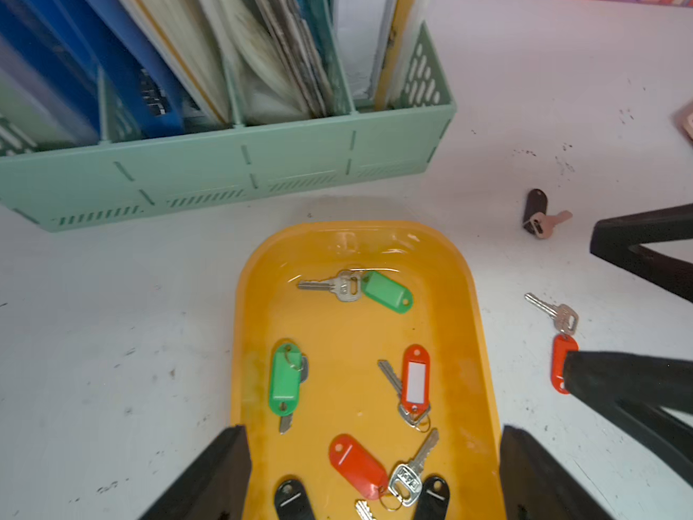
distance the black-tagged key at pixel (534, 209) to the storage box at pixel (357, 228) (centimeters) ... 20.8
the black-tagged key at pixel (534, 209) distance to camera (centimeters) ... 35.0
distance camera to the keys at pixel (413, 379) (centimeters) ... 28.7
depth to the point at (114, 348) (centimeters) ... 27.9
range to the storage box at pixel (357, 228) (centimeters) ... 25.9
depth to the point at (427, 311) (centimeters) ... 30.7
depth reading for the point at (561, 289) (centimeters) ... 32.8
